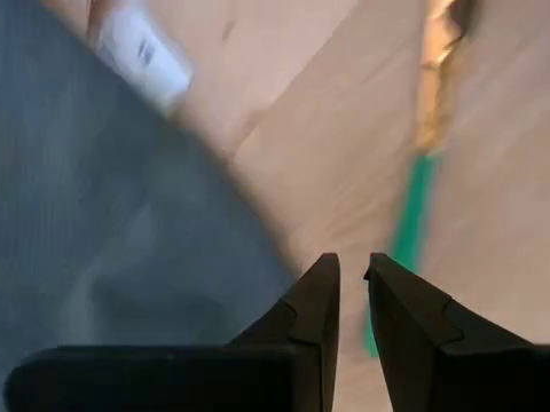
Q1. how much distance between gripper fingers and the teal handle near [411, 228]
Round it. Tell me briefly.
A1. 3 in away.

